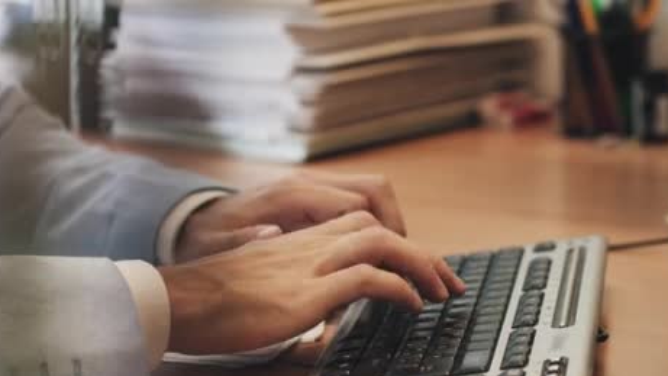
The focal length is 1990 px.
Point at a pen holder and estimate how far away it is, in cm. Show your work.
Location: (600, 80)
Edges: (586, 137), (615, 32)
Size in the image = sqrt((615 - 586)^2 + (137 - 32)^2) = 109 px
Actual size ≈ 11.0 cm
Depth = focal length * actual size / size in the image = 1990 * 11.0 / 109 = 200.8 cm
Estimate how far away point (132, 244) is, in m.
1.524
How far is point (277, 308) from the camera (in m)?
1.253
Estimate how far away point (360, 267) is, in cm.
127.4
